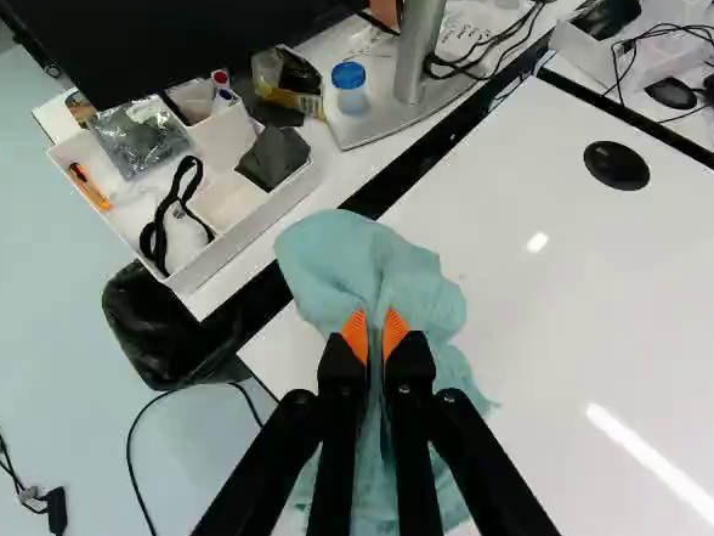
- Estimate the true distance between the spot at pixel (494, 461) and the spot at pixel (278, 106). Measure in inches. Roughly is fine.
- About 23in.
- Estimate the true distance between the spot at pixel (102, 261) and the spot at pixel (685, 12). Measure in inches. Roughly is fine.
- About 72in.
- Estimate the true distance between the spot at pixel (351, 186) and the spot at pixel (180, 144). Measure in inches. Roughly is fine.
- About 11in.
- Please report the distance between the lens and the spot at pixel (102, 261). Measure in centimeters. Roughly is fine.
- About 125cm.
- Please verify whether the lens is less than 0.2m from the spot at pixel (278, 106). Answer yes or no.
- No.
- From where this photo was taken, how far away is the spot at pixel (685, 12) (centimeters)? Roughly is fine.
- About 40cm.
